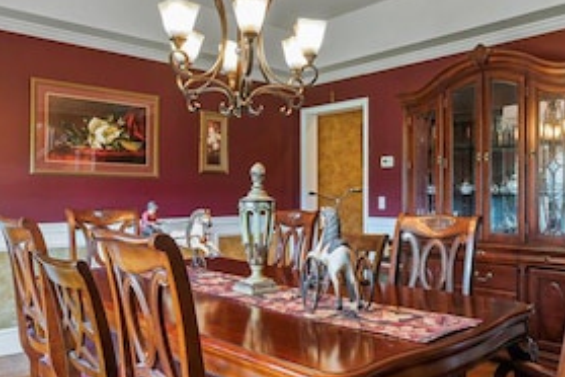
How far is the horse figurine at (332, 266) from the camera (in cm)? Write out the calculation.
Opposite edges: (332, 207), (357, 311)
Physical size ≈ 34.8 cm
Apparent size = √((357 − 332)² + (311 − 207)²) = 107 px
Focal length ≈ 520 px
Depth = focal length × physical size / apparent size = 520 × 34.8 / 107 = 169.1 cm
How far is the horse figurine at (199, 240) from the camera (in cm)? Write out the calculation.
Opposite edges: (196, 209), (204, 266)
Physical size ≈ 27.5 cm
Apparent size = √((204 − 196)² + (266 − 209)²) = 58 px
Depth = focal length × physical size / apparent size = 520 × 27.5 / 58 = 246.6 cm
